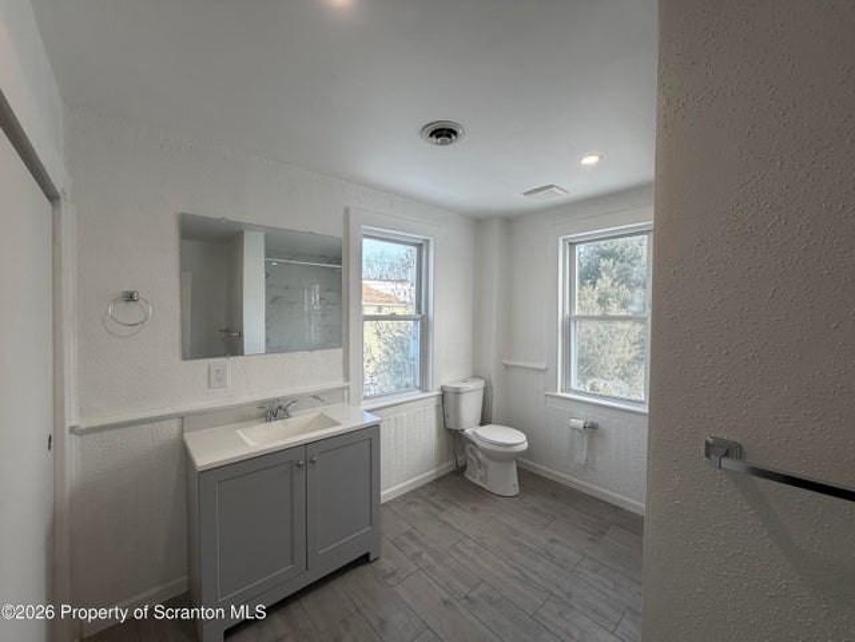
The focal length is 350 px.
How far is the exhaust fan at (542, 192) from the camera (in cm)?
252.5
